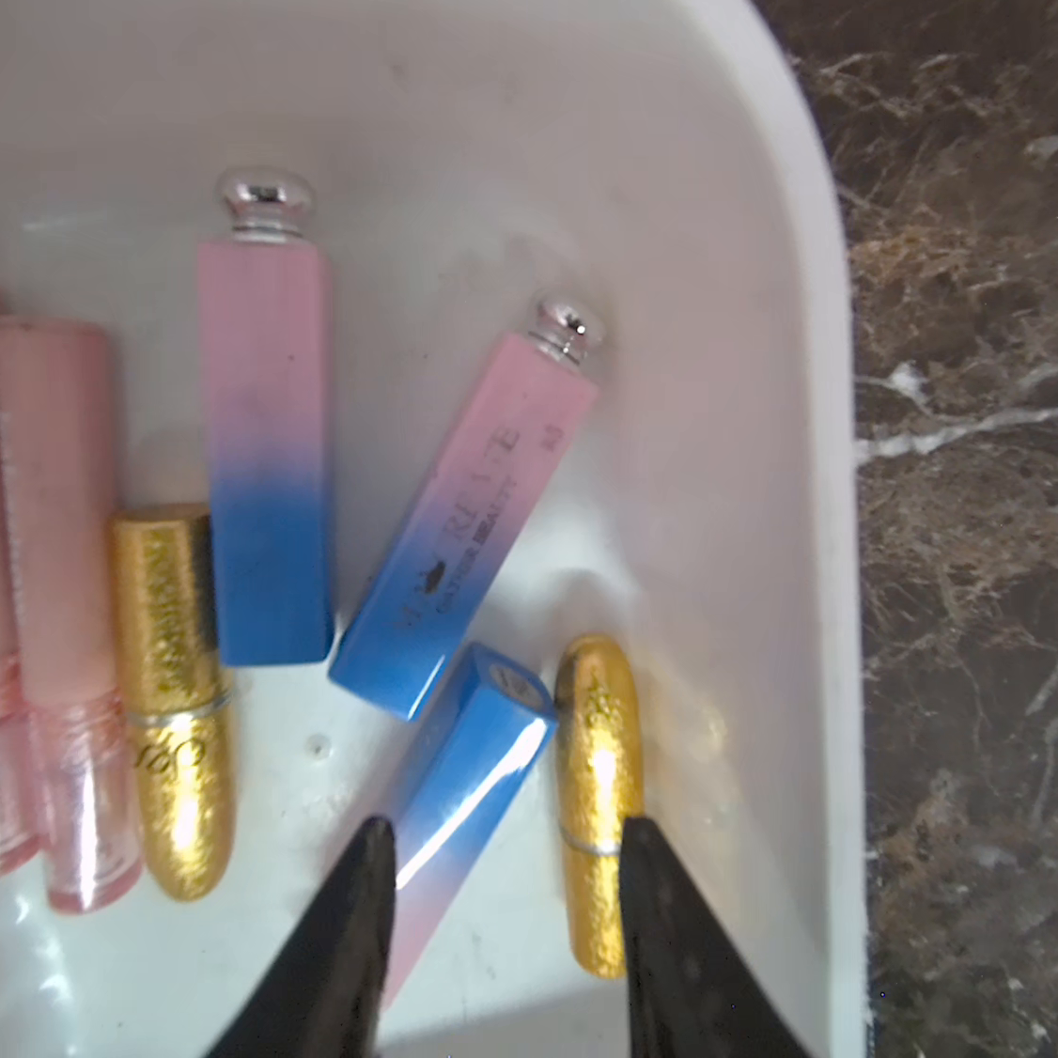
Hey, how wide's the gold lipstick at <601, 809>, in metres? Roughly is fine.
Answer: About 0.02 metres, judging by the image.
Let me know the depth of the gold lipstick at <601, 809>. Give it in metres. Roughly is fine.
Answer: That's 0.13 metres.
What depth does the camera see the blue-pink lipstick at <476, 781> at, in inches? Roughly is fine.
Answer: 5 inches.
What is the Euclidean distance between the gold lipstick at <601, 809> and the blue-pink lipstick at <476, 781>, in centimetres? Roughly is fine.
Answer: Approximately 3 centimetres.
